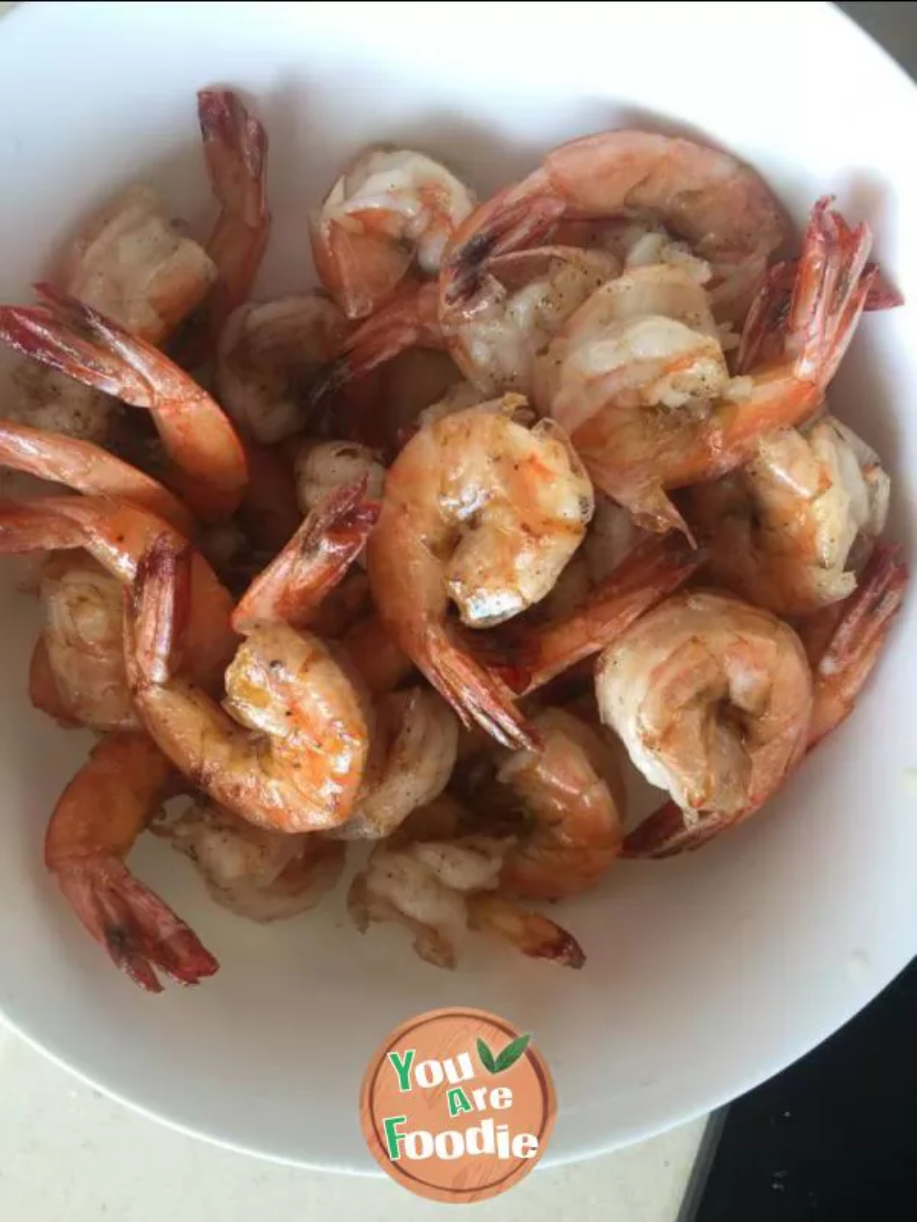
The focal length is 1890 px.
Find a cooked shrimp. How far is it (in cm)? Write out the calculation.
Position in the image: (474, 543)
Edges: (443, 695), (508, 396)
Apparent span = √((508 - 443)² + (695 - 396)²) = 306 px
Real span ≈ 5.5 cm
Depth = focal length · real span / apparent span = 1890 · 5.5 / 306 = 34.0 cm
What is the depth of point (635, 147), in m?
0.353
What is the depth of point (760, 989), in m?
0.345
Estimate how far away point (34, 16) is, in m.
0.331
